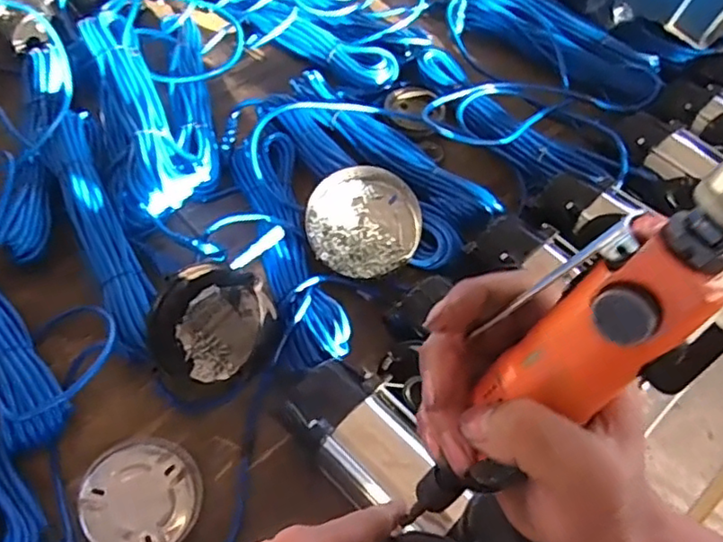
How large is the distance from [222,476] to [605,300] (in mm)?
525

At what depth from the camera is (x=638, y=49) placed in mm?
1001

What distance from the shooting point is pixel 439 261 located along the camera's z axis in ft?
2.408

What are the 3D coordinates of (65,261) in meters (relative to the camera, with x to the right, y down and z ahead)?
(-0.391, -0.012, 0.795)

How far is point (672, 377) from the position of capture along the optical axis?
0.199 meters

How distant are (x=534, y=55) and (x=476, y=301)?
0.878m

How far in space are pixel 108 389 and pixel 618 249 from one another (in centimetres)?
58.8

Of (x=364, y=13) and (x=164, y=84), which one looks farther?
(x=364, y=13)

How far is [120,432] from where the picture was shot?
2.091ft

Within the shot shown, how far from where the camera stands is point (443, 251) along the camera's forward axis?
73.4 cm

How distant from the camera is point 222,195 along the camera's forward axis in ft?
2.662

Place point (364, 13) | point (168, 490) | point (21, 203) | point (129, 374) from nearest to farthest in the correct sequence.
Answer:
point (168, 490) → point (129, 374) → point (21, 203) → point (364, 13)

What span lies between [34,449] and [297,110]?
51.9cm

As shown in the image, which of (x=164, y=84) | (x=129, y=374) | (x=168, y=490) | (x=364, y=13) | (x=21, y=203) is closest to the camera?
(x=168, y=490)

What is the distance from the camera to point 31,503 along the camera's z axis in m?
0.565

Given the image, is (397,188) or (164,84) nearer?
(397,188)

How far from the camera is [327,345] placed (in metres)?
0.644

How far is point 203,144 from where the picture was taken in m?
0.801

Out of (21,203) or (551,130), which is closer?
(21,203)

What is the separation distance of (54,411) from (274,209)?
336 mm

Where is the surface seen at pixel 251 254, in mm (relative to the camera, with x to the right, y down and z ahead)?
(-130, -20, 709)

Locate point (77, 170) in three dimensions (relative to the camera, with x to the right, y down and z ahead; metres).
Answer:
(-0.352, -0.124, 0.747)

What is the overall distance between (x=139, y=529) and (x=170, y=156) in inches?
17.02
